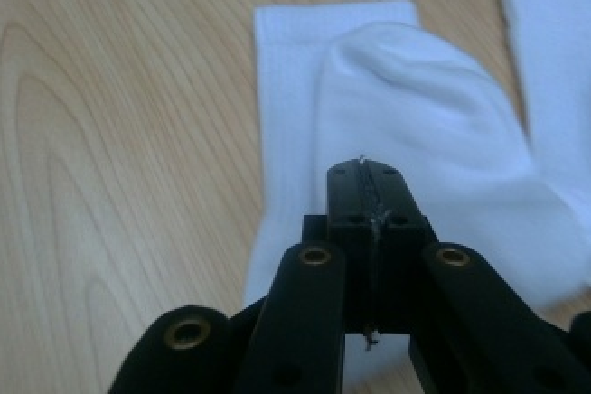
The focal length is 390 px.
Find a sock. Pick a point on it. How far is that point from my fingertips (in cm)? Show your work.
Where the fingertips would meet: pixel (352, 199), depth: about 11.2 cm
Sock: pixel (416, 111), depth: about 15.1 cm
Forward = object depth - fingertip depth = 15.1 - 11.2 = 3.9 cm
Right of the fingertips: about 2.8 cm
Down from the fingertips: about -3.2 cm
Distance = sqrt(forward^2 + right^2 + down^2) = sqrt(3.9^2 + 2.8^2 + (-3.2)^2) = 5.8 cm
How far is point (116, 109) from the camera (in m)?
0.152
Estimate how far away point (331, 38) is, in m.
0.170
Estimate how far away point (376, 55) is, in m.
0.158
